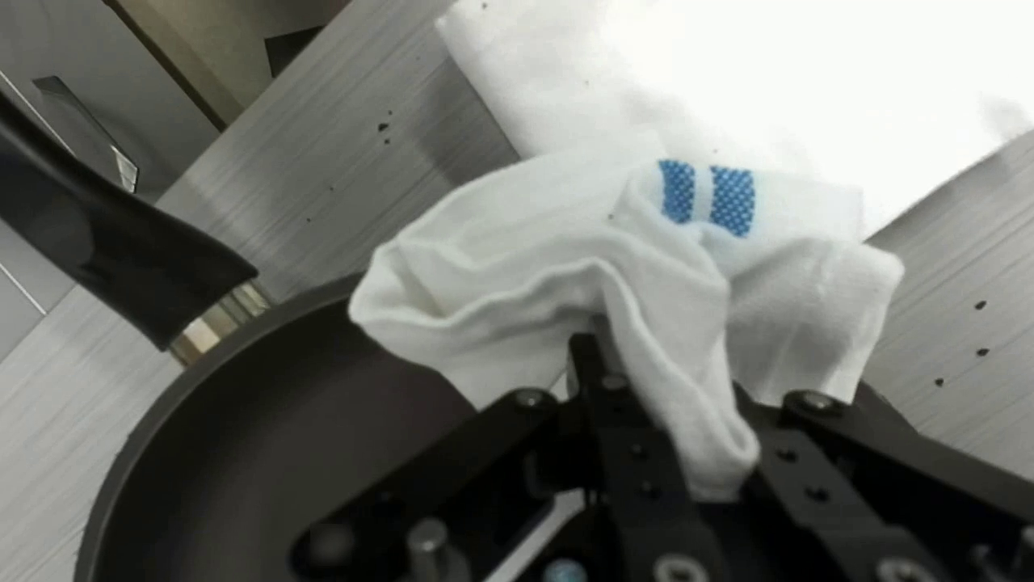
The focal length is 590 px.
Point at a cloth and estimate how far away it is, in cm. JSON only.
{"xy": [867, 94], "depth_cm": 19.0}
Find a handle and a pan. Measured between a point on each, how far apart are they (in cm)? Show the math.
Handle: pixel (156, 269), depth ~ 18.9 cm
Pan: pixel (296, 411), depth ~ 23.5 cm
Difference in the image plane ~ 6.1 cm
Depth difference = 23.5 - 18.9 = 4.6 cm
Total distance = sqrt(difference in the image plane**2 + depth difference**2) = sqrt(6.1**2 + 4.6**2) = 7.6 cm
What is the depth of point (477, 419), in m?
0.11
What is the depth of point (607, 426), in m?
0.11
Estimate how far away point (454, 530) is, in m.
0.09
